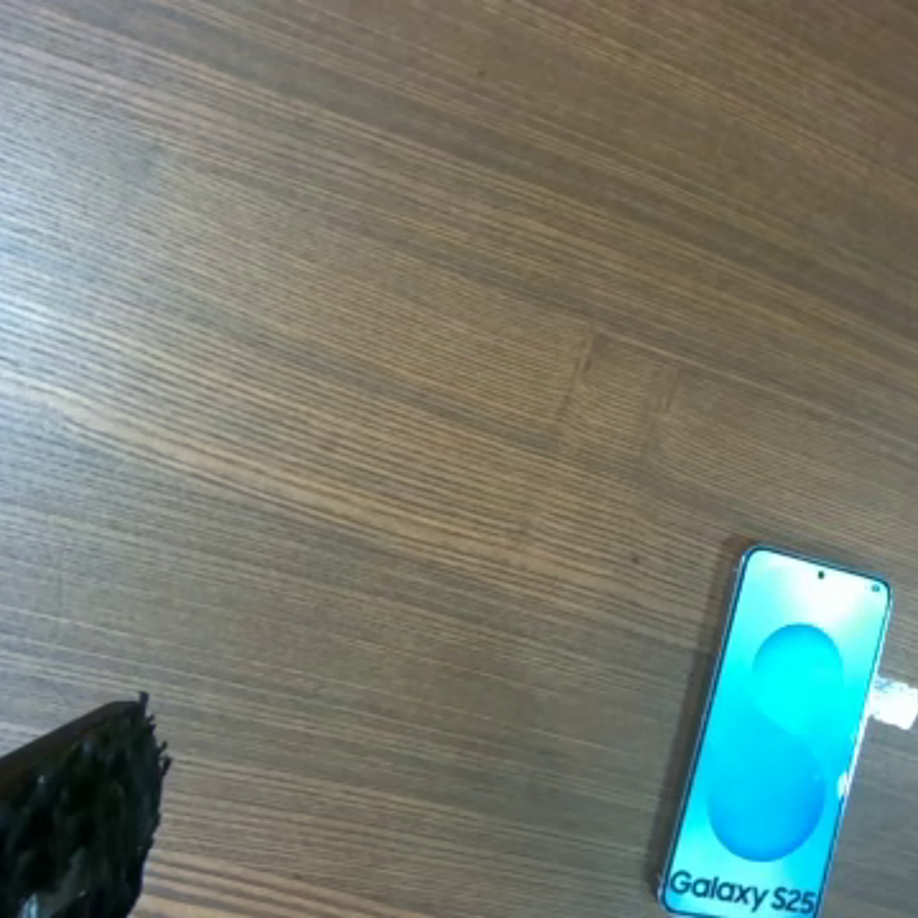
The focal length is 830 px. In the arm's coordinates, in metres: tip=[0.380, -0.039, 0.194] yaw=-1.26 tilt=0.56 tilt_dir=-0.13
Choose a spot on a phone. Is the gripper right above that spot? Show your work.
Phone: at (781, 725)
Going straight down, the gripper lands at: (405, 580)
Offset right in the picture ≈ 0.148 m
Offset up in the picture ≈ -0.060 m
Picture right, in the arm's axes = (cos(yaw), sin(yaw)) = (cos(-1.26), sin(-1.26)) = (0.306, -0.952)
Picture up, in the arm's axes = (-sin(yaw), cos(yaw)) = (0.952, 0.306)
Move = offset right × picture right + offset up × picture up = 0.148 × (0.306, -0.952) + (-0.060) × (0.952, 0.306) = (-0.012, -0.159) m
New position = tip + move = (0.380, -0.039) + (-0.012, -0.159) = (0.368, -0.198) m
Distance to move = √((-0.012)² + (-0.159)²) = 0.159 m
Lined up (within 0.02 m)? 0.159 ≥ 0.02, so no
